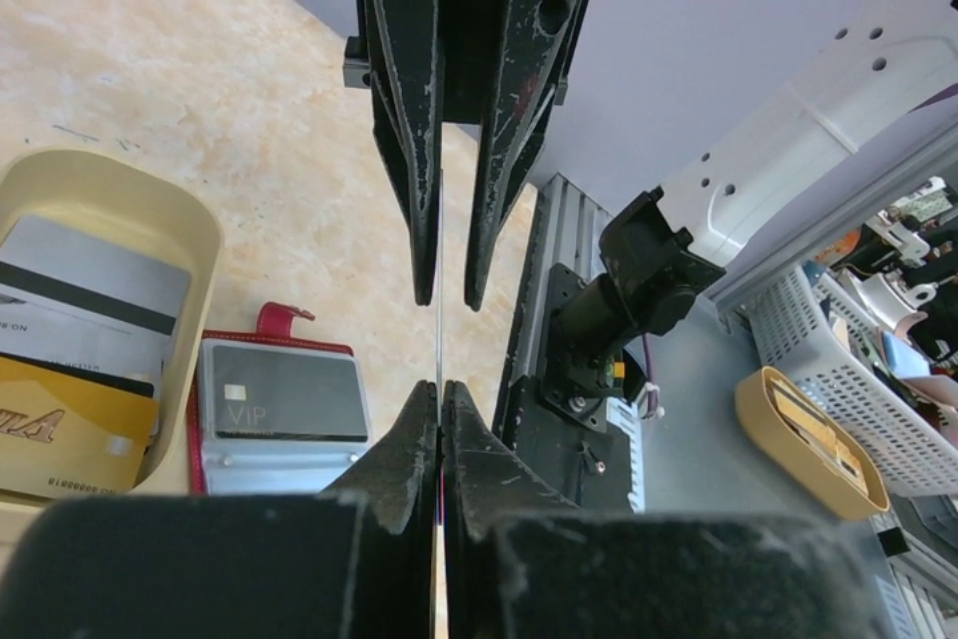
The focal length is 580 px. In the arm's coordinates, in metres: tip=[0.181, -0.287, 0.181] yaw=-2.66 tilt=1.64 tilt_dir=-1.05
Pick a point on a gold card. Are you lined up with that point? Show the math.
Gold card: pixel (5, 425)
Spot straight below the gripper: (257, 585)
Gap right in the picture ~ -0.114 m
Gap up in the picture ~ 0.038 m
Picture right, in the arm's axes = (cos(yaw), sin(yaw)) = (cos(-2.66), sin(-2.66)) = (-0.886, -0.463)
Picture up, in the arm's axes = (-sin(yaw), cos(yaw)) = (0.463, -0.886)
Move = gap right * picture right + gap up * picture up = -0.114 * (-0.886, -0.463) + 0.038 * (0.463, -0.886) = (0.119, 0.019) m
New position = tip + move = (0.181, -0.287) + (0.119, 0.019) = (0.300, -0.268) m
Length of the move = sqrt(0.119**2 + 0.019**2) = 0.121 m
Lined up (within 0.02 m)? 0.121 >= 0.02, so no
